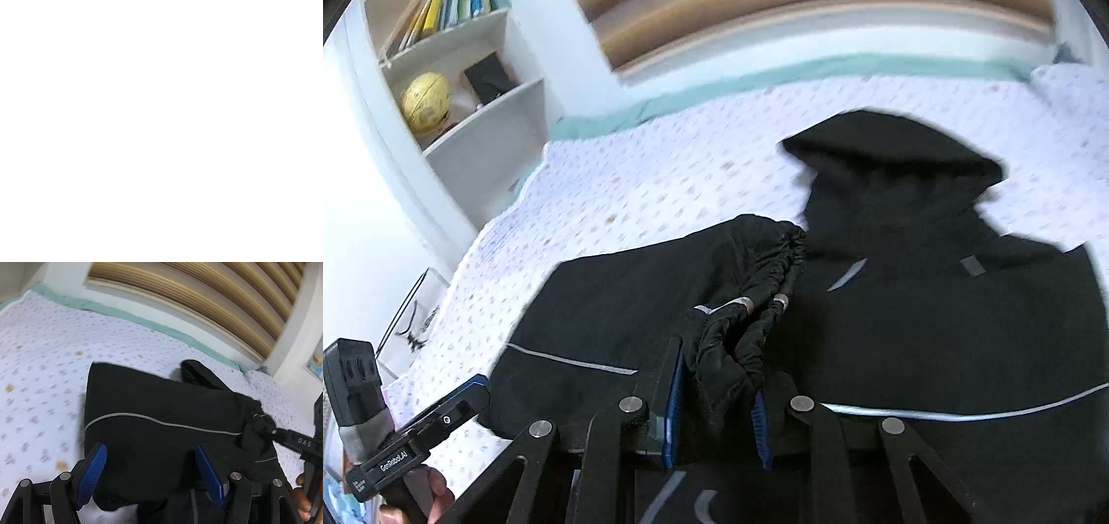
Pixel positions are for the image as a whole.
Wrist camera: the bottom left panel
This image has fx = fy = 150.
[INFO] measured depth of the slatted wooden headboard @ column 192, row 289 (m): 0.763
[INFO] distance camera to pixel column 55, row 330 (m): 0.435
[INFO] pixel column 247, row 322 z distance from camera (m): 0.902
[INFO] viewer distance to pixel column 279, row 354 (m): 0.968
